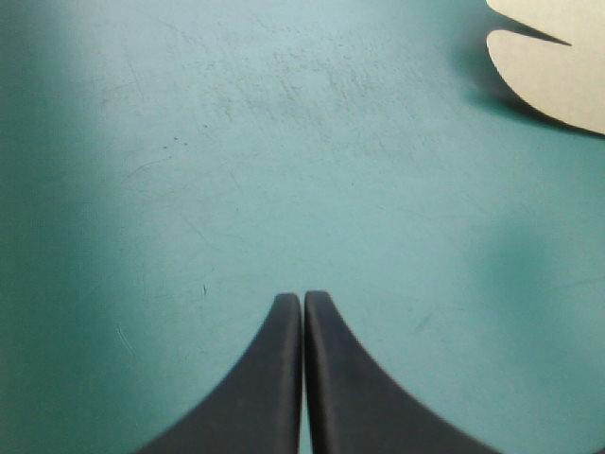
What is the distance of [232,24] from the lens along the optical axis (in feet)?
1.689

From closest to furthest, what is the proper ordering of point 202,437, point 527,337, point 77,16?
point 202,437
point 527,337
point 77,16

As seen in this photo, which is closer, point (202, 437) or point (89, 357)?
point (202, 437)

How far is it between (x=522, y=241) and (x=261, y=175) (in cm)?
20.6

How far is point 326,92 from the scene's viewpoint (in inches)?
17.88

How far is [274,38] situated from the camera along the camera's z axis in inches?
19.91

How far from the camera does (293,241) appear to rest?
33.3cm

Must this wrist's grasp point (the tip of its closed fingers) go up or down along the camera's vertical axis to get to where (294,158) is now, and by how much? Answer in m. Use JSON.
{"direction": "up", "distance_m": 0.069}

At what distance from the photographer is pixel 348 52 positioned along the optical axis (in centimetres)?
50.4

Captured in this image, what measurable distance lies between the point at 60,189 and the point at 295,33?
301 mm

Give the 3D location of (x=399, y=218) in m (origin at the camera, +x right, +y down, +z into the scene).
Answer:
(0.077, 0.012, 0.358)

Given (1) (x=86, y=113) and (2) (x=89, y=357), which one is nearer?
(2) (x=89, y=357)

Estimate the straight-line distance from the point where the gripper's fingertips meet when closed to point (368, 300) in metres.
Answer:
0.197

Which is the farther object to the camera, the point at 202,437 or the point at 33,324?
the point at 33,324

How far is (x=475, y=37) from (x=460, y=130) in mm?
185

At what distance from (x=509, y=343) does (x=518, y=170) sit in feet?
0.561

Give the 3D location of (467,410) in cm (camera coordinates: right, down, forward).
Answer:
(9.6, 11.9, 27.0)

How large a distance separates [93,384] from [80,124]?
0.219 m

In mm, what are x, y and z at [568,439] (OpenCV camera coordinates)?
(152, 133, 266)

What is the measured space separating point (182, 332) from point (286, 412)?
0.228 m

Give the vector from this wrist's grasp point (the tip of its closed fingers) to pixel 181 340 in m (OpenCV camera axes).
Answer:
(-0.071, 0.050, 0.158)

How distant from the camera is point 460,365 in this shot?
0.288m

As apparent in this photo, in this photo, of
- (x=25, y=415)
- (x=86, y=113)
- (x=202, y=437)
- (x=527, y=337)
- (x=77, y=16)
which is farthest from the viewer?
(x=77, y=16)

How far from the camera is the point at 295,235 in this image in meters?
0.336

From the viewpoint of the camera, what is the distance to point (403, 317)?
0.997ft

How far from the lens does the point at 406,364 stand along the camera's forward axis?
28.4 centimetres

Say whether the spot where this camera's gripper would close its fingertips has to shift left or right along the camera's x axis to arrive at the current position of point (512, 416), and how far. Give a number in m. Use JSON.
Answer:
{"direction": "right", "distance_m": 0.121}
